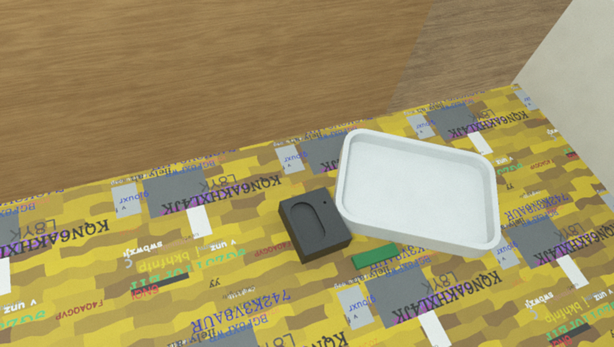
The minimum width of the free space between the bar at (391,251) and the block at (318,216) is 0.017 m.
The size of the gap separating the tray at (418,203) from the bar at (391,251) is 0.005 m.
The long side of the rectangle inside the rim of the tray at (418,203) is 0.235 m.
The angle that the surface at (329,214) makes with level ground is 0°.
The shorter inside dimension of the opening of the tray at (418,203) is 0.160 m.
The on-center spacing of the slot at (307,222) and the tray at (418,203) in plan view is 0.191 m.
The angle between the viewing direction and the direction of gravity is 34°.
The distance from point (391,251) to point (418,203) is 0.100 m.
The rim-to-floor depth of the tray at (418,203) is 0.025 m.
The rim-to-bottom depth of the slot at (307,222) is 0.006 m.
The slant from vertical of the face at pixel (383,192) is 90°.
